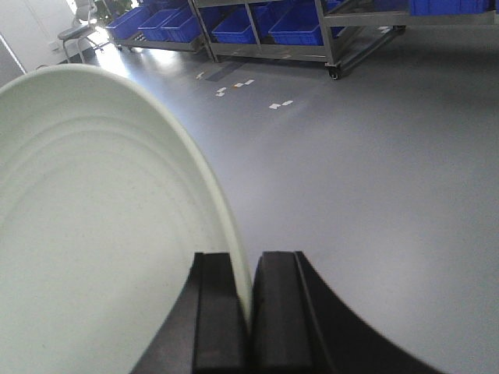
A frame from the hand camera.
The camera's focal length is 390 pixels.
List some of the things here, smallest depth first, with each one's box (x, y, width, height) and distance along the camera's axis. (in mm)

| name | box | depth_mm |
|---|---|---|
| blue plastic bin | [270, 4, 73, 41] | 2822 |
| blue plastic bin | [212, 6, 61, 38] | 3310 |
| blue plastic bin | [161, 8, 39, 35] | 3369 |

